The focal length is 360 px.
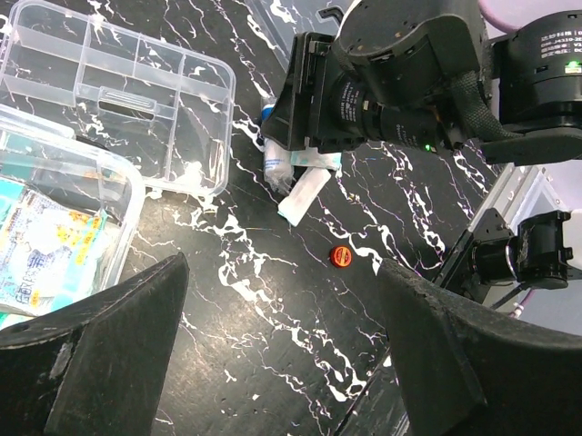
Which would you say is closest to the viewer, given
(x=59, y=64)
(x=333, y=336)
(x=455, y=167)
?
(x=59, y=64)

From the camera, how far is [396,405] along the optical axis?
0.422 meters

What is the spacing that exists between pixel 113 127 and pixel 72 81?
57 mm

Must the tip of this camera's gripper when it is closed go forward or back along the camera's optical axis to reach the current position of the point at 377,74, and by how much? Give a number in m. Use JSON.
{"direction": "forward", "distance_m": 0.056}

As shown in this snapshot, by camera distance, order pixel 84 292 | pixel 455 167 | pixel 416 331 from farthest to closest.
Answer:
pixel 455 167 > pixel 84 292 > pixel 416 331

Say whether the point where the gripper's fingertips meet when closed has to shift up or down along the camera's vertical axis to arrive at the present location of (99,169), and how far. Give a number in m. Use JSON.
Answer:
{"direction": "up", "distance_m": 0.052}

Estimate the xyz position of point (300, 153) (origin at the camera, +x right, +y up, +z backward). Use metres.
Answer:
(0.018, 0.074, -0.393)

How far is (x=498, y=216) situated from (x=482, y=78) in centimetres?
44.7

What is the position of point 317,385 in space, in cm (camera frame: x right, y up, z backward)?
(3.6, -17.8, -38.2)

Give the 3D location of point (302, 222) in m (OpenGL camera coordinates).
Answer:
(0.021, -0.003, -0.416)

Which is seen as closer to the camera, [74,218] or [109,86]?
[74,218]

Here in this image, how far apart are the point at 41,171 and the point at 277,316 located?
252 millimetres

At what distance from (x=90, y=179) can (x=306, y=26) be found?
1.216ft

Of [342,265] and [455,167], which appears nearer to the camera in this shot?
[342,265]

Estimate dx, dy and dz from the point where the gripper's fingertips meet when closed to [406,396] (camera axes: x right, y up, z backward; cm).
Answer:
(4.1, -3.7, 3.7)

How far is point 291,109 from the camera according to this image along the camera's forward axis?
12.46 inches

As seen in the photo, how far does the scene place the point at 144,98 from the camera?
364 millimetres

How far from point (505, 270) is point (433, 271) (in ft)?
0.308

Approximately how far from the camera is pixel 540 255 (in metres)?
0.423

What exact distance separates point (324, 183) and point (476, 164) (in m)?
0.319

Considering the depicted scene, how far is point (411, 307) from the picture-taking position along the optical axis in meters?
0.108

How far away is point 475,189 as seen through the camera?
57.5cm

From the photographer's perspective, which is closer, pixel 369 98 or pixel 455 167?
pixel 369 98

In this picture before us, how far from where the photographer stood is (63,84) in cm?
33.3

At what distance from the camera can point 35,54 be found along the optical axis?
328 millimetres

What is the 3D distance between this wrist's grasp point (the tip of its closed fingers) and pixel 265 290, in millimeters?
236

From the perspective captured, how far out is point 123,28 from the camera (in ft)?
1.153
